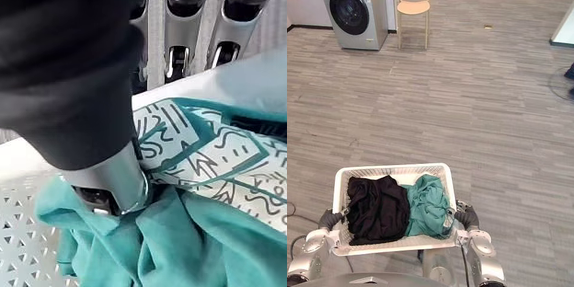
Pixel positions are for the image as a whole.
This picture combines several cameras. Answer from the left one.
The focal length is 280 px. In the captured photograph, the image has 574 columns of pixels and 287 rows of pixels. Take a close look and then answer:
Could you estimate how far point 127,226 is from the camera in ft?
0.343

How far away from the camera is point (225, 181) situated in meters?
0.090

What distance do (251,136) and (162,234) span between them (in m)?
0.044

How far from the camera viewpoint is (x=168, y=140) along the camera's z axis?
94 mm

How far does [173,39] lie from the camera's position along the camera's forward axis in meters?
0.144

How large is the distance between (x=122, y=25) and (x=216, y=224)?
0.069 meters

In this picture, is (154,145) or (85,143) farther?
(154,145)

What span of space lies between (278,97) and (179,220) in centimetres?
5.3

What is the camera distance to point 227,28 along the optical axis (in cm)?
12.4

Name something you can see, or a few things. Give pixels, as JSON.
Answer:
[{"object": "teal garment", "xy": [236, 272]}]

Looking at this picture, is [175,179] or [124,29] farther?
[175,179]

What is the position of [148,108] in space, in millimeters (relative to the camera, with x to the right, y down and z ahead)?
(2, -13, 103)

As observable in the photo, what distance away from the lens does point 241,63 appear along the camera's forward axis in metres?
0.097

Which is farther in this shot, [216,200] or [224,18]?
[224,18]

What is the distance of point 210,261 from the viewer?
0.104 m

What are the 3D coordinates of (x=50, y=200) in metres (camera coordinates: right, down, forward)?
(-0.041, 0.025, 0.123)

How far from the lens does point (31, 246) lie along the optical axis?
20.5 cm
